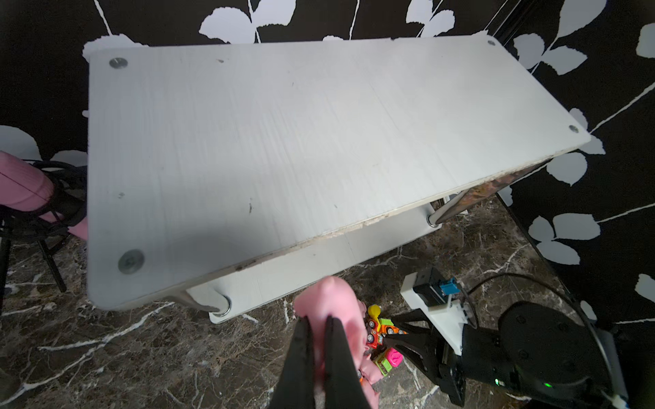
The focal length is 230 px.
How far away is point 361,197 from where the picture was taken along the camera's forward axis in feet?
0.576

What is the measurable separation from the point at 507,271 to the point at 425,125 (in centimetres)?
56.6

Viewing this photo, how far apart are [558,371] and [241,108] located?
0.325m

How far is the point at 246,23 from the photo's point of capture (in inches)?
15.92

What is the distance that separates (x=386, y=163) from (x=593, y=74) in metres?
0.688

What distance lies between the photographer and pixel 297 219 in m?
0.157

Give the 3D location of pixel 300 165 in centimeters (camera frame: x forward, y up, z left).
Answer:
(17.7, 2.4, 1.6)

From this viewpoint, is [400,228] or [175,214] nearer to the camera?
[175,214]

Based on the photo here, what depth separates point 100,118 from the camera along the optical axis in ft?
0.526

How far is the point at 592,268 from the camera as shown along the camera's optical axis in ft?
1.940

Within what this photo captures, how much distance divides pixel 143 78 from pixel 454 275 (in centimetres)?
64.5

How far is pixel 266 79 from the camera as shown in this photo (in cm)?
21.2

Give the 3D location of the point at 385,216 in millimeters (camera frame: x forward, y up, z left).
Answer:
(180, -13, -50)

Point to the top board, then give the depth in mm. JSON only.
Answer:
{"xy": [283, 142], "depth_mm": 184}

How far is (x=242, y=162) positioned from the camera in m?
0.168

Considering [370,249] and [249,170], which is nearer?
[249,170]

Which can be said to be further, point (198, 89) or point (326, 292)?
point (198, 89)

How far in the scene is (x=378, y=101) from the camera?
231 millimetres
